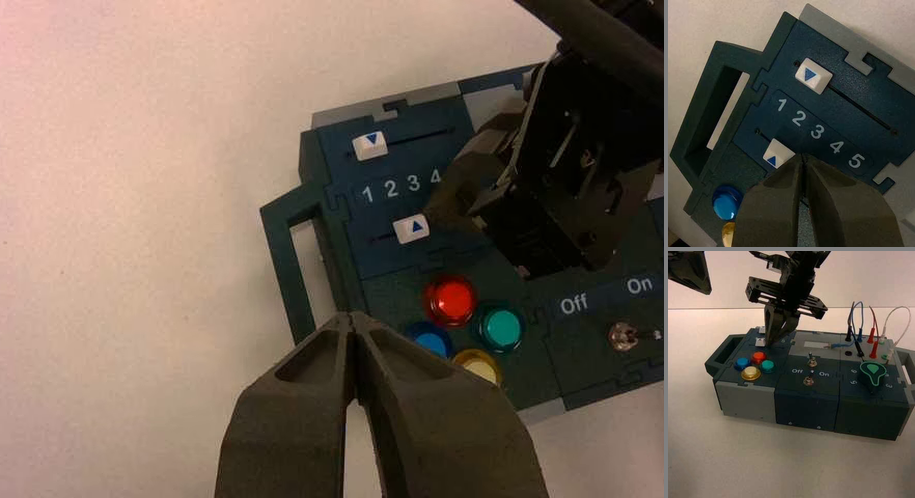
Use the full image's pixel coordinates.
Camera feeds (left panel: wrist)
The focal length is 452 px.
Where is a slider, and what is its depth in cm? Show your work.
Location: (412, 228)
Edge pixels: (395, 234), (427, 223)
Size in pixels = sqrt((427 - 395)**2 + (234 - 223)**2) = 34 px
Physical size ~ 2.1 cm
Depth = focal length * physical size / size in pixels = 452 * 2.1 / 34 = 27.9 cm
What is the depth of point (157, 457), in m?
0.326
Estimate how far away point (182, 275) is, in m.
0.347
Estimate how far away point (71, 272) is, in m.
0.341
